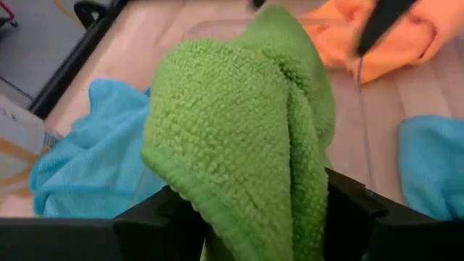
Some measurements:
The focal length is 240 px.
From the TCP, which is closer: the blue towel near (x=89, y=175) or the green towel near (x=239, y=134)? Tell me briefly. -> The green towel is nearest.
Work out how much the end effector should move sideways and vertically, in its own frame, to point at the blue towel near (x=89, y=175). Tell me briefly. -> The gripper should go 0.153 m left and 0.062 m down.
